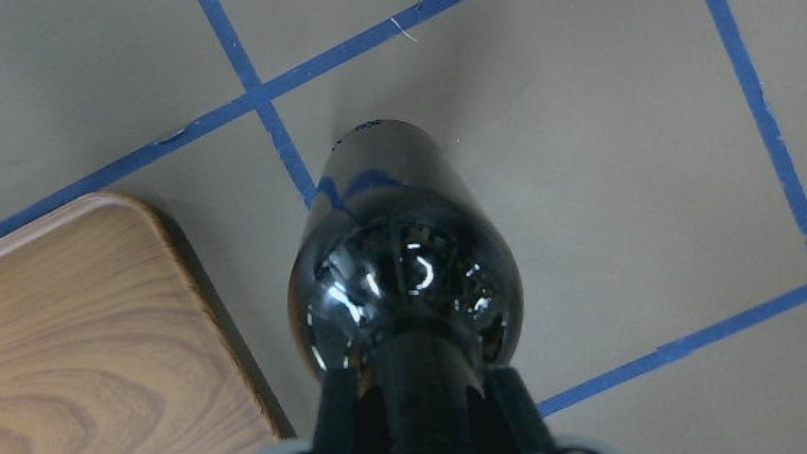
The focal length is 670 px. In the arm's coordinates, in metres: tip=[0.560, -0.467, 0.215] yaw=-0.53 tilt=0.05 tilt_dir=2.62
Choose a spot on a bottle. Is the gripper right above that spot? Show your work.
Bottle: pixel (406, 276)
Going straight down, the gripper lands at: (413, 219)
Error right in the image ≈ -0.003 m
Error up in the image ≈ 0.025 m (measured parallel to the ground, though from here the point appears below the landing spot)
Image right, in the arm's axes = (cos(yaw), sin(yaw)) = (cos(-0.53), sin(-0.53)) = (0.863, -0.506)
Image up, in the arm's axes = (-sin(yaw), cos(yaw)) = (0.506, 0.863)
Move = error right · image right + error up · image up = -0.003 · (0.863, -0.506) + 0.025 · (0.506, 0.863) = (0.010, 0.023) m
New position = tip + move = (0.560, -0.467) + (0.010, 0.023) = (0.570, -0.444) m
Distance to move = √(0.010² + 0.023²) = 0.025 m
Lined up (within 0.02 m)? 0.025 ≥ 0.02, so no
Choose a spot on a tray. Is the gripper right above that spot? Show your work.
Tray: pixel (49, 350)
Going straight down, the gripper lands at: (413, 219)
Error right in the image ≈ -0.221 m
Error up in the image ≈ -0.078 m
Image right, in the arm's axes = (cos(yaw), sin(yaw)) = (cos(-0.53), sin(-0.53)) = (0.863, -0.506)
Image up, in the arm's axes = (-sin(yaw), cos(yaw)) = (0.506, 0.863)
Move = error right · image right + error up · image up = -0.221 · (0.863, -0.506) + (-0.078) · (0.506, 0.863) = (-0.230, 0.045) m
New position = tip + move = (0.560, -0.467) + (-0.230, 0.045) = (0.330, -0.422) m
Distance to move = √((-0.230)² + 0.045²) = 0.234 m
Lined up (within 0.02 m)? 0.234 ≥ 0.02, so no
